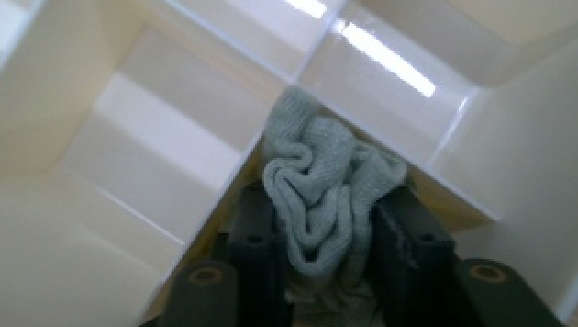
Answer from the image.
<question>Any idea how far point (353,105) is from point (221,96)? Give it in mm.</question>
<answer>45 mm.</answer>
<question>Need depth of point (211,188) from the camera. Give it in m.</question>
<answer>0.137 m.</answer>
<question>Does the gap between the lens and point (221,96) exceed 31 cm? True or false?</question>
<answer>False.</answer>
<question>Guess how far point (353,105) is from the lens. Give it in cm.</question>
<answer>13.8 cm.</answer>
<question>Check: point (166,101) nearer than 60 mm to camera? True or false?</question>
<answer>False.</answer>
